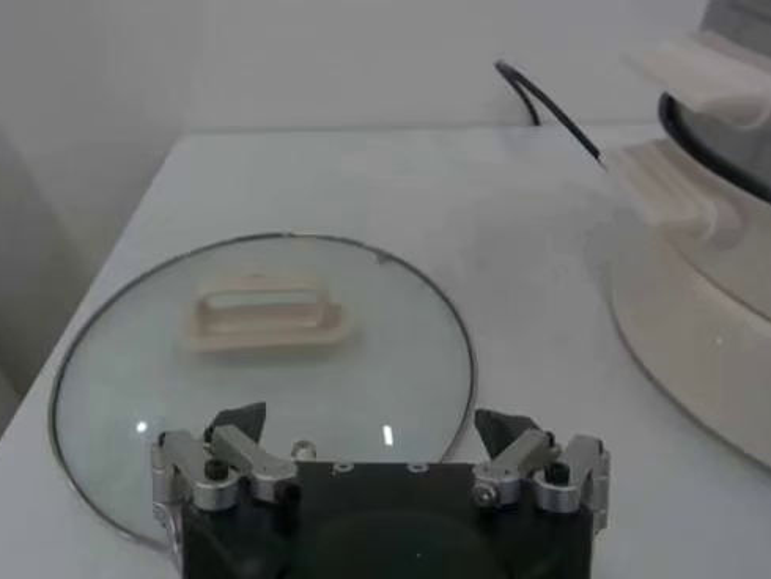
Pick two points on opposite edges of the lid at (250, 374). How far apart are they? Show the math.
Actual size ~ 27.9 cm
Opposite edges: (51, 436), (456, 312)
Size in the image = sqrt((456 - 51)**2 + (436 - 312)**2) = 424 px
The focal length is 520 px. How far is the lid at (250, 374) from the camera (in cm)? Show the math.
Depth = focal length * actual size / size in the image = 520 * 27.9 / 424 = 34.2 cm
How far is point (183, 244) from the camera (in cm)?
46.0
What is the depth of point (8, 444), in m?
0.309
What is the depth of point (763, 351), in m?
0.261
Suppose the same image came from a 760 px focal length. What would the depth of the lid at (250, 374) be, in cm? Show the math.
Depth = focal length * actual size / size in the image = 760 * 27.9 / 424 = 50.0 cm
